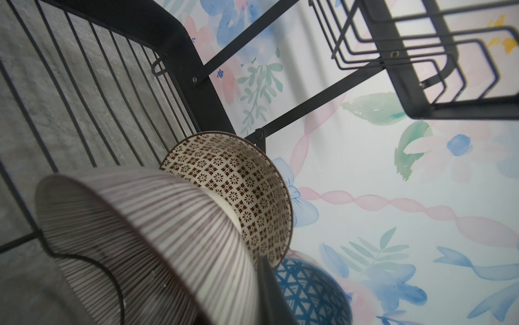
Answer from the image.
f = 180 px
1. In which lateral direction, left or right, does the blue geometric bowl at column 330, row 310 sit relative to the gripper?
right
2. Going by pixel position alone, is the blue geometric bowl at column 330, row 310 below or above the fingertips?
Below
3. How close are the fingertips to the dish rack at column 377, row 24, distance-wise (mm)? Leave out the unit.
210
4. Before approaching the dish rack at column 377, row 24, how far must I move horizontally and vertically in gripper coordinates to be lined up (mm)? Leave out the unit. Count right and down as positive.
[+118, -117]
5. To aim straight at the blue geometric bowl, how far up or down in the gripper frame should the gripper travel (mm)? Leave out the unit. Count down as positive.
+129
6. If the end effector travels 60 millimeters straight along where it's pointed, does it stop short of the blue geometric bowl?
No
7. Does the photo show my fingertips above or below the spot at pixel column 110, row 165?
Below
